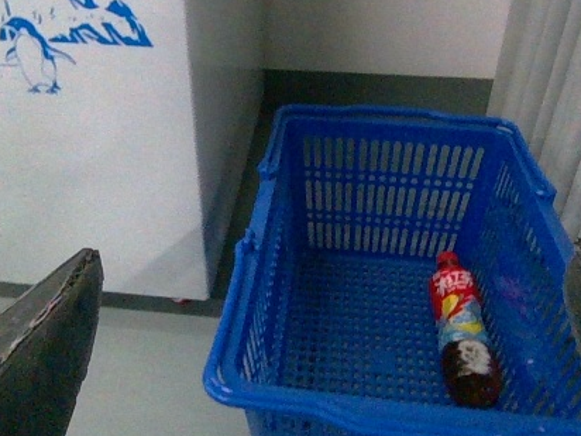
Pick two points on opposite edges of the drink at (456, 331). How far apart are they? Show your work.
True size ≈ 5.8 cm
Opposite edges: (437, 335), (484, 326)
Size in pixels = √((484 - 437)² + (335 - 326)²) = 48 px
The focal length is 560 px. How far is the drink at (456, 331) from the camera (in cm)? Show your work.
Distance = focal length · true size / size in pixels = 560 · 5.8 / 48 = 67.7 cm
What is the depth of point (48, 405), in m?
0.082
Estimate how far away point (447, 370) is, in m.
0.664
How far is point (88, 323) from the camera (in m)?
0.094
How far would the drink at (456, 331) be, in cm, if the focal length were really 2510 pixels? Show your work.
Distance = focal length · true size / size in pixels = 2510 · 5.8 / 48 = 303.3 cm
